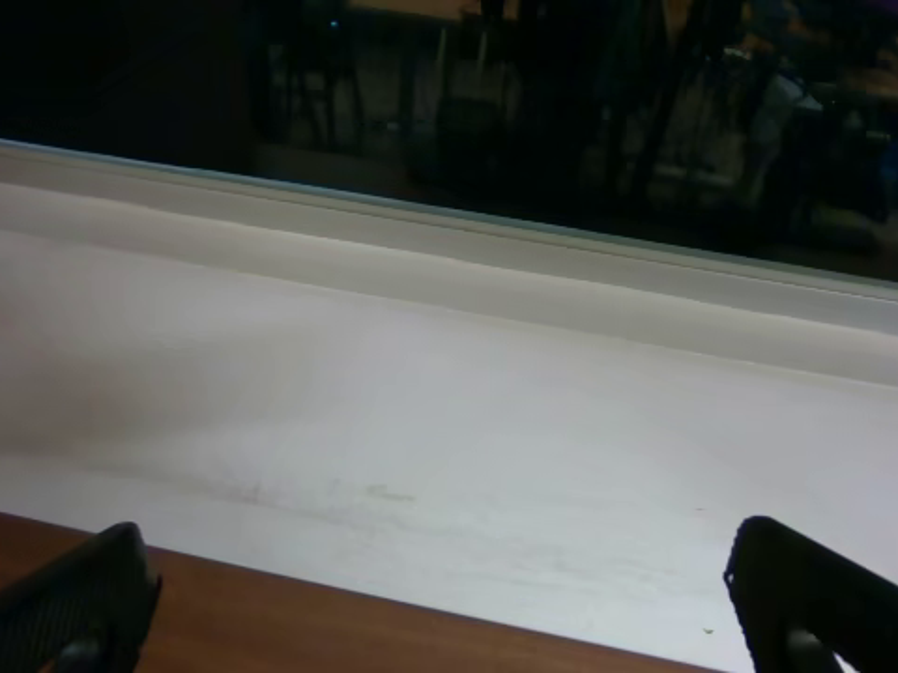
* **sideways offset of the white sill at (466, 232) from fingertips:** right: 0.010m
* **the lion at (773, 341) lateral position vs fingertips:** no lion in this image
